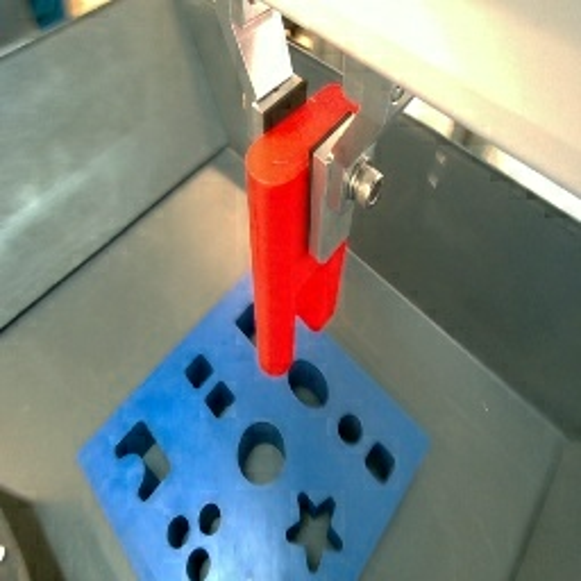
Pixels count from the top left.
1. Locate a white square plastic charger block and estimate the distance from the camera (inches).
There isn't a white square plastic charger block in this view.
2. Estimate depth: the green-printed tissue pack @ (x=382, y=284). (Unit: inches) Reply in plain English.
I can't find the green-printed tissue pack in this picture.
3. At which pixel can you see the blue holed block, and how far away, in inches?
(x=250, y=443), 13.8 in
